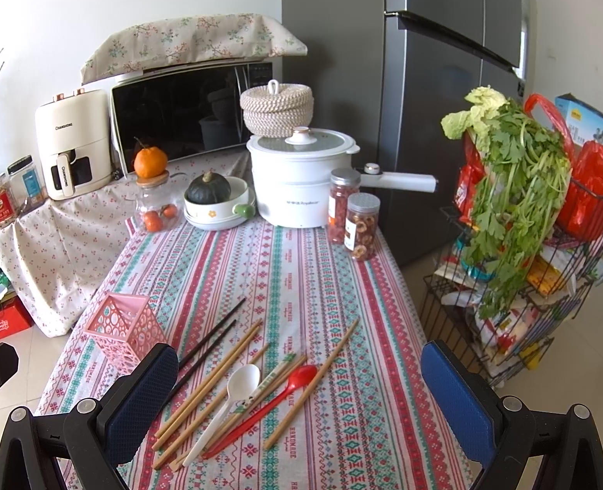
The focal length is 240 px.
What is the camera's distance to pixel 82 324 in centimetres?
39.9

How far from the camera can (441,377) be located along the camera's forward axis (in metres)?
0.085

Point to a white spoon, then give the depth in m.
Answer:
(232, 399), 0.318 m

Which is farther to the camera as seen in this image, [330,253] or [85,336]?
[330,253]

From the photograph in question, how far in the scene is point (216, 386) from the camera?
1.105 feet

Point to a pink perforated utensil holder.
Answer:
[124, 333]

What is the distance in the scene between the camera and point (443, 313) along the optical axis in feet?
1.924

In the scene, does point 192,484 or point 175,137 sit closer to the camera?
point 192,484

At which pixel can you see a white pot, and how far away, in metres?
(300, 178), 0.557 metres

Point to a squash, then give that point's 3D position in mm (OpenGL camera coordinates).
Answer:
(208,189), at (-205, 125, -609)

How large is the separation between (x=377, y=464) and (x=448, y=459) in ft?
0.287

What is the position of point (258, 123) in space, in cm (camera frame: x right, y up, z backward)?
(-9.8, 27.5, -60.7)

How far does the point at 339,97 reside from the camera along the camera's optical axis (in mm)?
795

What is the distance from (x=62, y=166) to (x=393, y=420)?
2.881ft

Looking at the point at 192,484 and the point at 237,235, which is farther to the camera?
the point at 237,235

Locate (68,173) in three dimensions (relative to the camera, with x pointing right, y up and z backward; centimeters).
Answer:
(-60.8, 19.4, -55.1)

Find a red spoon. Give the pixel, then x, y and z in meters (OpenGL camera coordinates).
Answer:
[273,402], at (-0.035, -0.196, -0.318)

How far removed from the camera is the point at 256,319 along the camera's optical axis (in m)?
0.436

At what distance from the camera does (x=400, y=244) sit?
902mm

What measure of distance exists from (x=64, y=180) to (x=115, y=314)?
497 millimetres

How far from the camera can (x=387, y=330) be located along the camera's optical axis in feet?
1.335

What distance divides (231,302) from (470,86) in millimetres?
961
